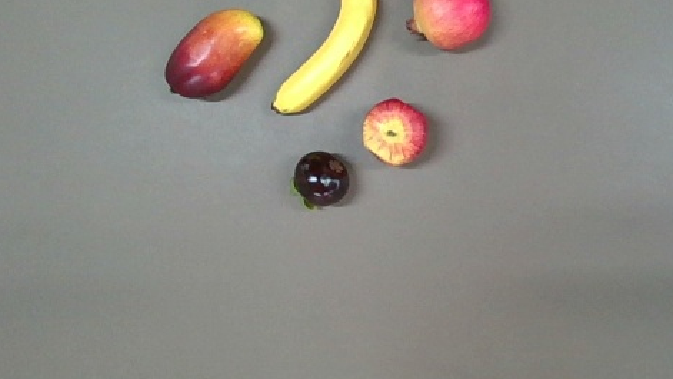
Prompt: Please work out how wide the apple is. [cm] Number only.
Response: 7.0

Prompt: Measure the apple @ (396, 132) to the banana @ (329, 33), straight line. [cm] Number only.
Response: 15.3

